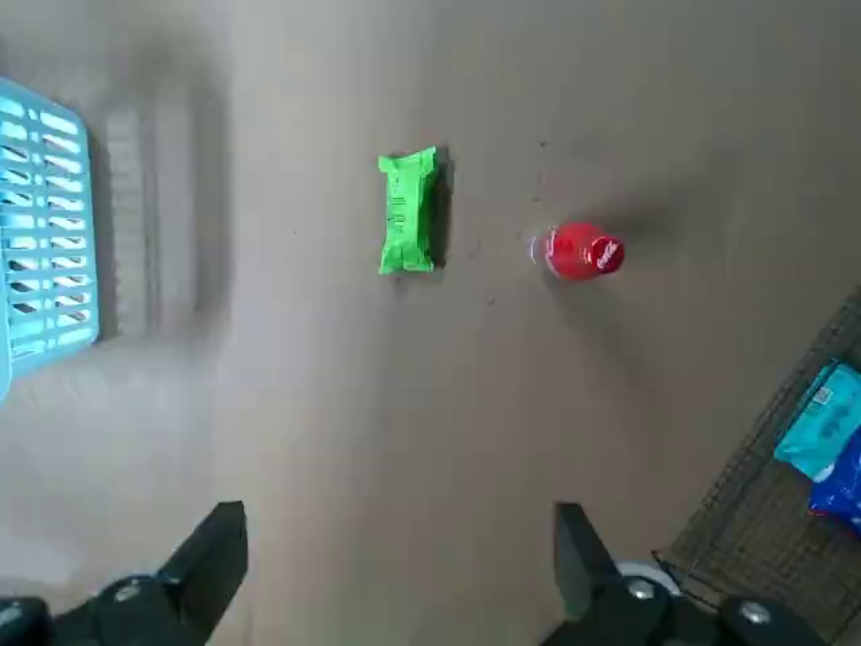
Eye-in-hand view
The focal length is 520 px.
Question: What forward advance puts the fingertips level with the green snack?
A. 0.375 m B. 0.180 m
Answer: A. 0.375 m

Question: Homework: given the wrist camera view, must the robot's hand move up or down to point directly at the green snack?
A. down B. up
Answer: B. up

